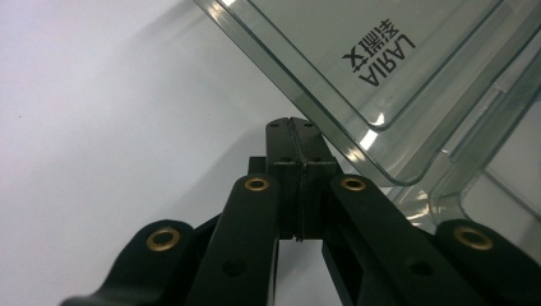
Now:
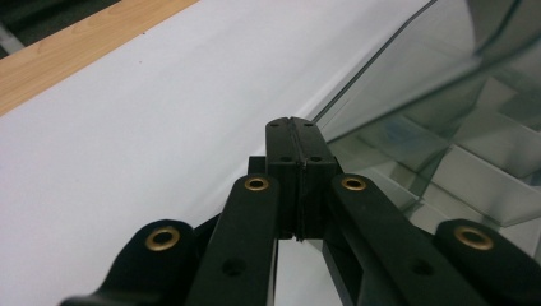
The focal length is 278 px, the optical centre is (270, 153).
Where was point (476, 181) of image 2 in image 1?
out of view
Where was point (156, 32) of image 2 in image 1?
out of view
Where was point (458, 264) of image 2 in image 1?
on the gripper
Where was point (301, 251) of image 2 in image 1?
hidden
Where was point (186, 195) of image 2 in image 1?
[225, 166]
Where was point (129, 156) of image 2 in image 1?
[120, 81]
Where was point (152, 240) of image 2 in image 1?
on the gripper
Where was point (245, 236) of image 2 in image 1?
on the gripper
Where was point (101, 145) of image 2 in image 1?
[68, 56]
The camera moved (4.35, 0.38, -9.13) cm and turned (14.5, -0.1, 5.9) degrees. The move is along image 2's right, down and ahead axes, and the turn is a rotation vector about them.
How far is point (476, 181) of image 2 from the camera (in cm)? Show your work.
Same point in image 1: out of view, so can't triangulate
Depth by eye ≈ 18.1 cm
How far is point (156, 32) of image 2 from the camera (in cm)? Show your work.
Same point in image 1: out of view, so can't triangulate
Depth by eye ≈ 28.4 cm
